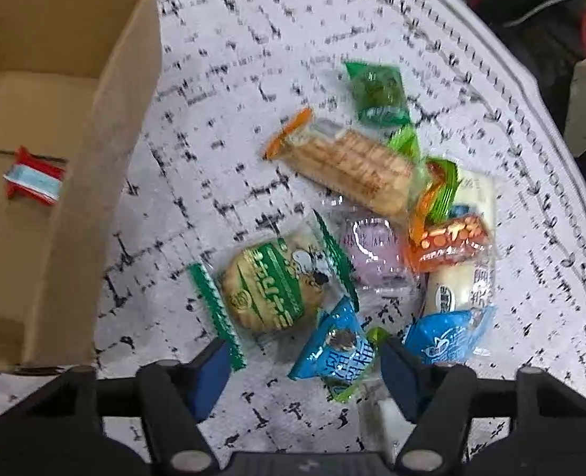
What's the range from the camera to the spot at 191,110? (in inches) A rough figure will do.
Looks like 9 inches.
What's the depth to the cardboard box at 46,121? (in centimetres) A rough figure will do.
Roughly 21 centimetres.
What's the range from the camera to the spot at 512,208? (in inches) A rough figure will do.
About 11 inches from the camera.
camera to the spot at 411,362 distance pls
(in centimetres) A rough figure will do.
The camera is 10 centimetres from the spot at 411,362.
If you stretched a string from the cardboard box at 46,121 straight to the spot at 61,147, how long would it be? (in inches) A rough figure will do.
approx 1 inch
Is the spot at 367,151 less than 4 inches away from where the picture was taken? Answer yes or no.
No.
